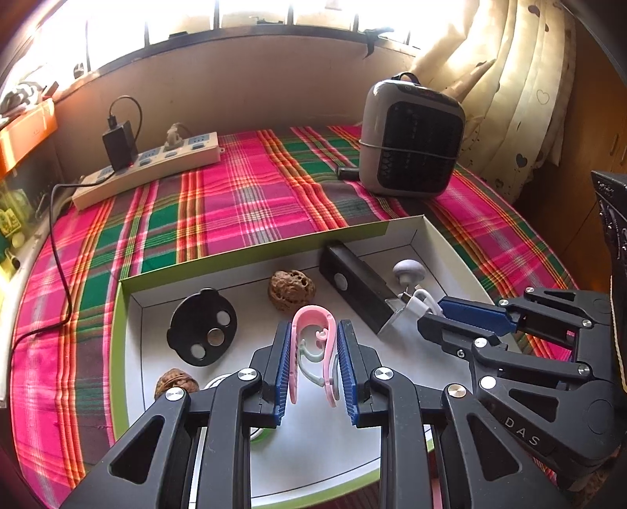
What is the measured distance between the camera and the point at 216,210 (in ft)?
0.75

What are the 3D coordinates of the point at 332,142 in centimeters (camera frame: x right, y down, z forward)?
(3.2, -21.1, 37.3)

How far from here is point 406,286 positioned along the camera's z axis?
17.2cm

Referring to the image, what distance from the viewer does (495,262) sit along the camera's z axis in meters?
0.21

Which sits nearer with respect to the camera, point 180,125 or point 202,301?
point 202,301

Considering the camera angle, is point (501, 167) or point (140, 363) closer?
point (140, 363)

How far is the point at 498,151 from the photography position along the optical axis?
0.51 metres

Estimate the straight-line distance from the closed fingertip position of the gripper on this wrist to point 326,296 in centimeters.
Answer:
4.5

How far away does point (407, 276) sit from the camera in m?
0.17

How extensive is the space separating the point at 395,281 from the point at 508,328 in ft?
0.32

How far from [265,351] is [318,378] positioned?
3.3cm

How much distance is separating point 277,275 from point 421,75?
52.1 cm

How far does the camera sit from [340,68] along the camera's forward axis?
0.37m

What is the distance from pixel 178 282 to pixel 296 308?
0.277ft

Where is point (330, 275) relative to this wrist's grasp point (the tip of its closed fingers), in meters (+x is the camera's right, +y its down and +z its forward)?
(0.012, -0.028, 0.041)

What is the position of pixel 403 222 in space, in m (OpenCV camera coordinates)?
(0.073, -0.036, 0.185)

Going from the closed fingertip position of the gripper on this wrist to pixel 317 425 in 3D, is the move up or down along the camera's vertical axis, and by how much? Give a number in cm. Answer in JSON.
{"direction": "down", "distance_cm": 5.5}

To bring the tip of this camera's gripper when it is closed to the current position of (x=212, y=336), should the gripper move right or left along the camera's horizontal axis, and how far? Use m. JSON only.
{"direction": "left", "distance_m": 0.057}

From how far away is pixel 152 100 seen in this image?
0.990ft

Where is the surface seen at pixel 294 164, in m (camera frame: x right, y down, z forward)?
(-0.025, -0.137, 0.305)

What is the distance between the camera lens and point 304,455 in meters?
0.10

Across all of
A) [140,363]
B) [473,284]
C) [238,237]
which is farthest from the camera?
[238,237]

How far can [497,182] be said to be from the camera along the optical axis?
652 mm

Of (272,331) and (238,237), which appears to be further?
(238,237)

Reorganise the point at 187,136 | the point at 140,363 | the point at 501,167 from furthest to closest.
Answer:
1. the point at 501,167
2. the point at 187,136
3. the point at 140,363

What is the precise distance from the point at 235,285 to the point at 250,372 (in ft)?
0.33

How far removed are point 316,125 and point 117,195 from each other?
38.8 cm
